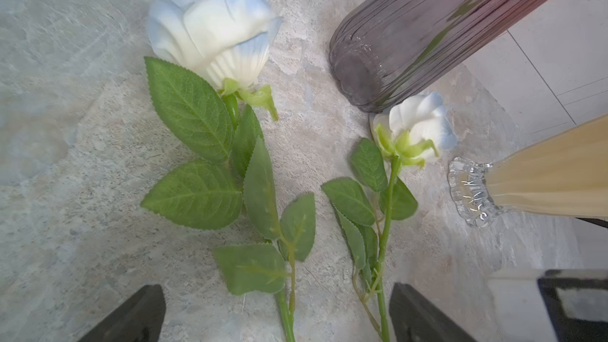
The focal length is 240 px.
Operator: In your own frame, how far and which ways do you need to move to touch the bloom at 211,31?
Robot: 0.034 m to the left, 0.083 m up and 0.075 m forward.
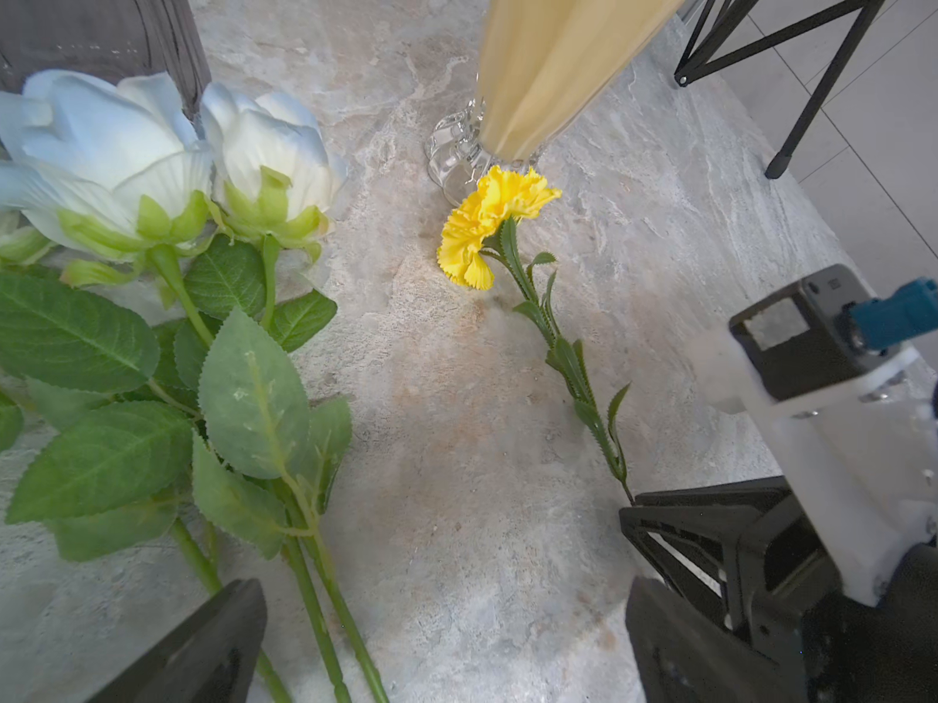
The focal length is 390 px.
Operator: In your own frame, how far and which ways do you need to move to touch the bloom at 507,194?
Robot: 0.033 m to the right, 0.069 m up and 0.171 m forward.
